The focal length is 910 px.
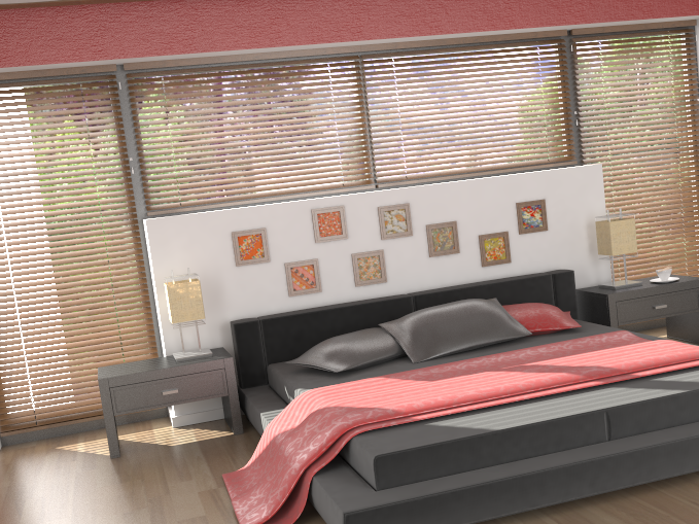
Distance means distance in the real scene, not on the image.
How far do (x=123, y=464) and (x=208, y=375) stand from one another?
0.63m

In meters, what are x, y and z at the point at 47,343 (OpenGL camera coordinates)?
(-1.75, -0.47, -5.32)

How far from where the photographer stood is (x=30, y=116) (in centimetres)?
523

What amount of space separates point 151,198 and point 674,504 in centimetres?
346

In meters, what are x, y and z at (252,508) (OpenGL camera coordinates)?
(-0.38, -0.97, -3.56)

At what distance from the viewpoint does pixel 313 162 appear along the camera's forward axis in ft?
18.8

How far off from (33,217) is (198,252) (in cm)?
95

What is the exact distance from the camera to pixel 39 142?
17.4 feet

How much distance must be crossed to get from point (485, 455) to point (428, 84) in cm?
318

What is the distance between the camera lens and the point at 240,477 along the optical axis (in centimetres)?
407

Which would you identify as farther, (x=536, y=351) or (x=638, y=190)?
(x=638, y=190)

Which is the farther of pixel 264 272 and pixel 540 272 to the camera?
pixel 540 272

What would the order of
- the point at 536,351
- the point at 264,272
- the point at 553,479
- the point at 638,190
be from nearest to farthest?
the point at 553,479 < the point at 536,351 < the point at 264,272 < the point at 638,190

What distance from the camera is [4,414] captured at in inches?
208

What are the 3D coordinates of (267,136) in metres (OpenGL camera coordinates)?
(-0.50, 0.76, -5.59)

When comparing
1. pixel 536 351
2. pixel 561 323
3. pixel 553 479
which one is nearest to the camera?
pixel 553 479

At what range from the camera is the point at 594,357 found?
406cm

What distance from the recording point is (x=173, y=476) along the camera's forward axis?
4285mm

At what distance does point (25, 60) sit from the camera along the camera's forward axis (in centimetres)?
505

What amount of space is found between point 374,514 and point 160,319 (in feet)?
8.44

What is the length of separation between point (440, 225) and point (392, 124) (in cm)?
73

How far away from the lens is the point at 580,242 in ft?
19.3

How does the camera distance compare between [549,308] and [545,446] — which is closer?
[545,446]
